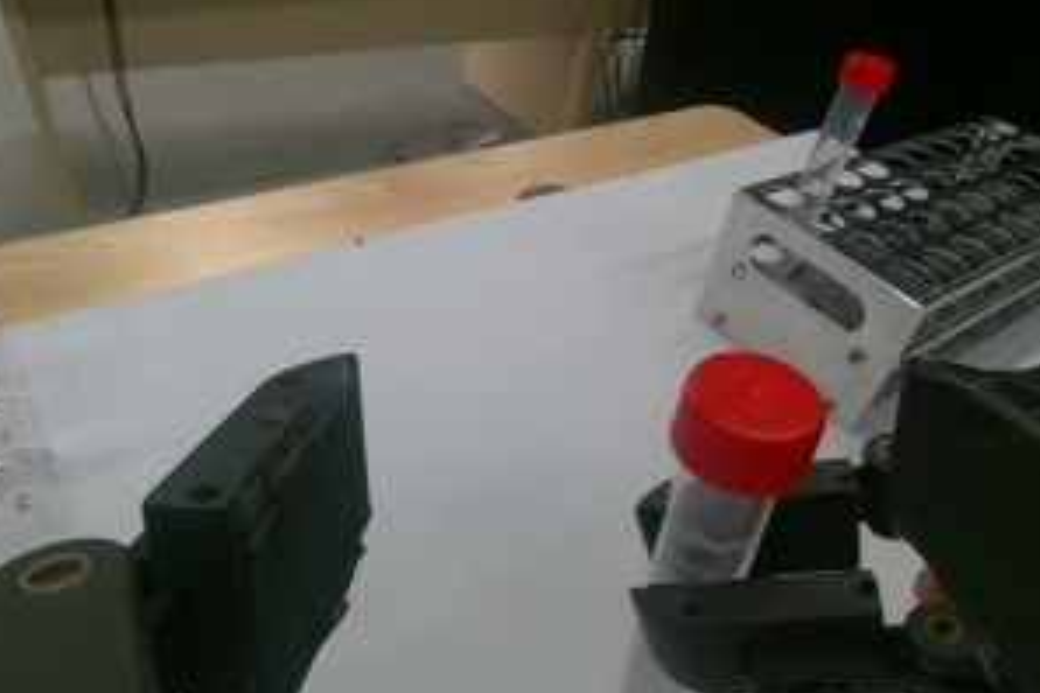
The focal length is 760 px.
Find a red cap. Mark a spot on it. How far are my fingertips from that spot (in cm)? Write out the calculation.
Where the fingertips would meet: pixel (616, 405), depth ≈ 11.2 cm
Red cap: pixel (754, 414), depth ≈ 10.7 cm
Forward = object depth − fingertip depth = 10.7 − 11.2 = -0.5 cm
Right of the fingertips ≈ 1.9 cm
Down from the fingertips ≈ 0.1 cm
Total distance = √(forward² + right² + down²) = √((-0.5)² + 1.9² + 0.1²) = 2.0 cm
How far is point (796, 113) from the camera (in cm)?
128.9
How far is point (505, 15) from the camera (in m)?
1.61
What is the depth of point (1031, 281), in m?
0.38
